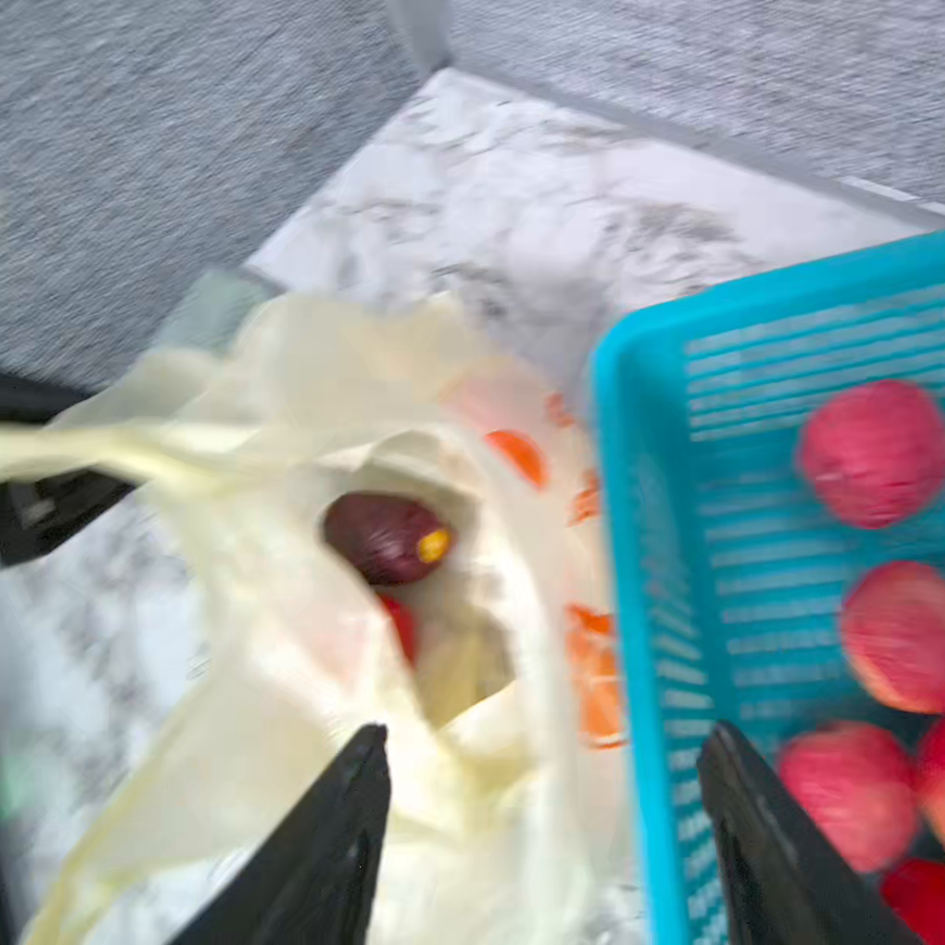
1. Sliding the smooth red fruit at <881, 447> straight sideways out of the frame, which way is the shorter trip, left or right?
Right
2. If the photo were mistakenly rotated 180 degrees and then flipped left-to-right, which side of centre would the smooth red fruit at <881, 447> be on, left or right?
Right
